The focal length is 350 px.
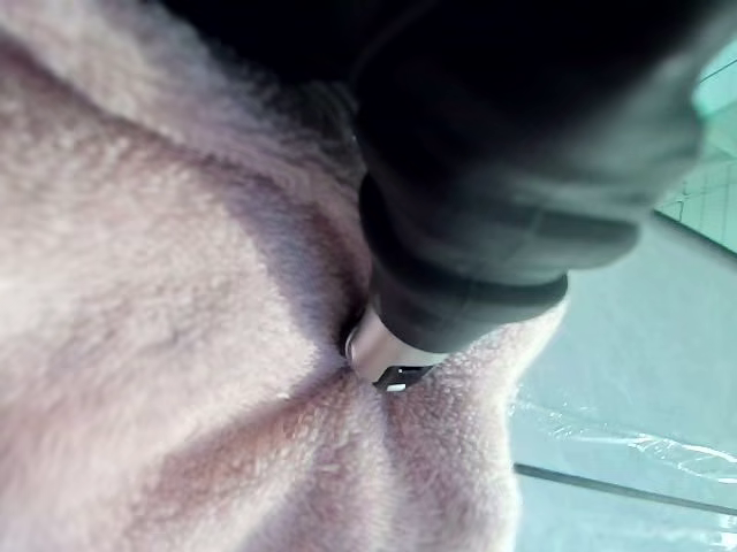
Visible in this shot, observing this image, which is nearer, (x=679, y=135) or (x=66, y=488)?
(x=679, y=135)

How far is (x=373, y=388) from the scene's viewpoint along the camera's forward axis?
117mm

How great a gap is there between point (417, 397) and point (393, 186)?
6.9 centimetres

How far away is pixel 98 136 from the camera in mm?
96

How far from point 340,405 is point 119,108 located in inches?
4.26

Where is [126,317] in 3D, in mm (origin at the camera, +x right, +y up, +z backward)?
(-75, -9, -104)

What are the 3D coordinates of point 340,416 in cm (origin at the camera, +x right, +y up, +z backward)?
(-1.2, -4.2, -11.3)

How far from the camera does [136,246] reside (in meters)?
0.103

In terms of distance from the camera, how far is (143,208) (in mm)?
102

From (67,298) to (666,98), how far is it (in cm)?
14.2

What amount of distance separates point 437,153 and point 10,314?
0.375 feet

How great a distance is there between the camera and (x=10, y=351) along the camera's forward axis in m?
0.091

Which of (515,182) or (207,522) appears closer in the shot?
(515,182)

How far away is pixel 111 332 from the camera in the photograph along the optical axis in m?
0.103

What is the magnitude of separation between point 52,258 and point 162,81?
0.057 metres

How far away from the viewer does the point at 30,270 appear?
0.091 meters

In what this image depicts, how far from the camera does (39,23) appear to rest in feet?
0.259

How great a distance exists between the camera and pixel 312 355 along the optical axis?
0.114 m

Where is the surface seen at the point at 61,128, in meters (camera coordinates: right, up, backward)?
(-0.084, 0.042, -0.091)

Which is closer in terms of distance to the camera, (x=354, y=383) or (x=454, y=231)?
(x=454, y=231)
